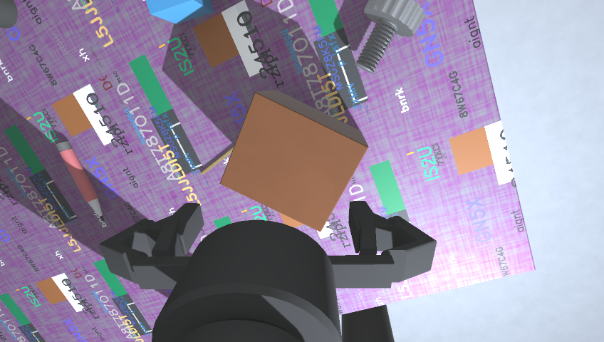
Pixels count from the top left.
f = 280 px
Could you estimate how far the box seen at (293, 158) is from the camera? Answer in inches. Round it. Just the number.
9
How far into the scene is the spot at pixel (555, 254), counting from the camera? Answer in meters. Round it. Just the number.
1.15
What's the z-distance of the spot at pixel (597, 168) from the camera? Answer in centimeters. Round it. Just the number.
103
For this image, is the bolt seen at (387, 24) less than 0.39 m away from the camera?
Yes.
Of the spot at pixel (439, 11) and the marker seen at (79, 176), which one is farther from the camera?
marker seen at (79, 176)
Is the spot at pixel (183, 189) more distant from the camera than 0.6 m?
No.
